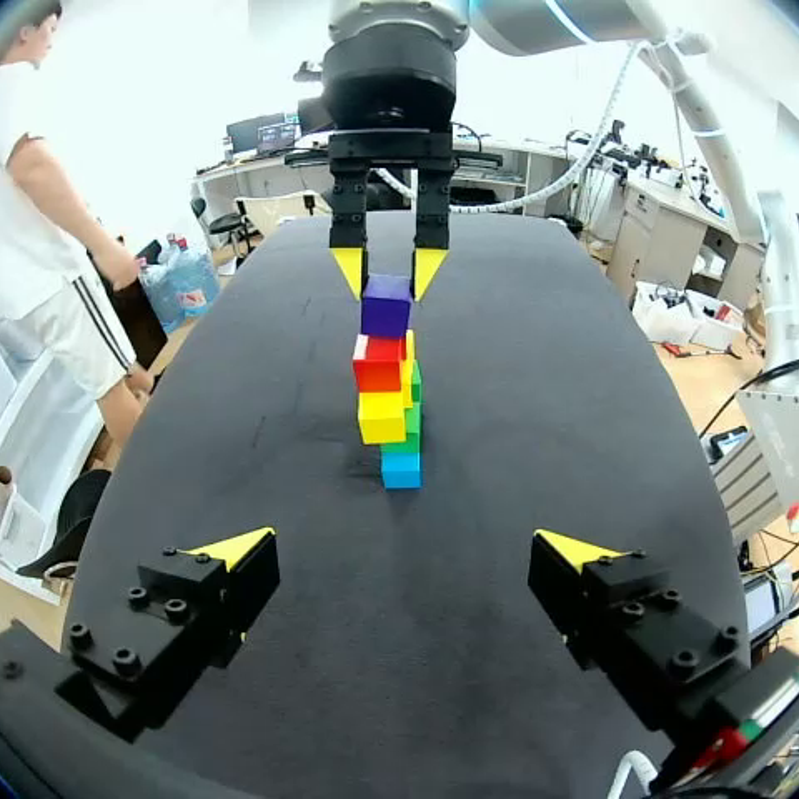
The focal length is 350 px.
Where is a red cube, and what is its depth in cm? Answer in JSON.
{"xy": [377, 357], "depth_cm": 22.6}
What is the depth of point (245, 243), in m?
2.261
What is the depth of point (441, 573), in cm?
24.4
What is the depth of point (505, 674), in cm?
18.8
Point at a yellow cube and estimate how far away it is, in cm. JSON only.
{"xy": [380, 408], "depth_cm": 23.3}
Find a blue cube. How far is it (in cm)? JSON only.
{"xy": [403, 473], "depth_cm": 27.6}
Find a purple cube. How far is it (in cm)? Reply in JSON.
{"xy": [388, 300], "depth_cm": 20.7}
